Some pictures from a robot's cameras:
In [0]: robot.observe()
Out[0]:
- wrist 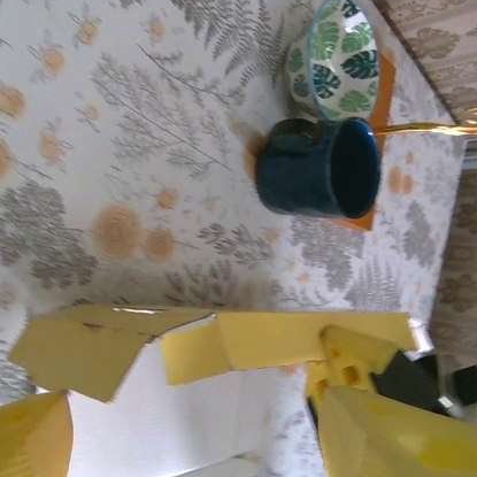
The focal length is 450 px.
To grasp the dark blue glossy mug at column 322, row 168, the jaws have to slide right.
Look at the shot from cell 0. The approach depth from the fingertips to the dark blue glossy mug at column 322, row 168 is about 0.291 m.
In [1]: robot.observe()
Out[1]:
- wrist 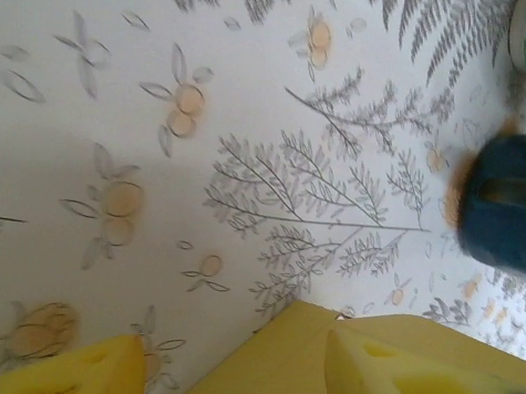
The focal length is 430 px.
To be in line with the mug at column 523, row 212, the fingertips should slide 0.153 m to the right.
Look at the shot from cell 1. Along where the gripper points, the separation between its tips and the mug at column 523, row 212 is 0.129 m.
